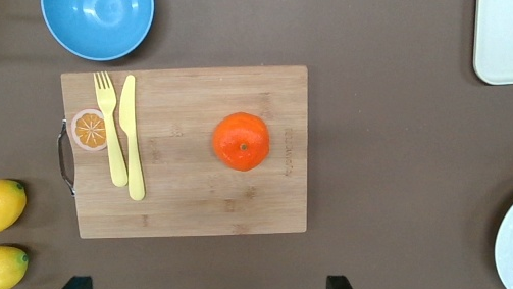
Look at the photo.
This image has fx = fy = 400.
### Find the true width of the orange at pixel <240, 138>.
7.2 centimeters

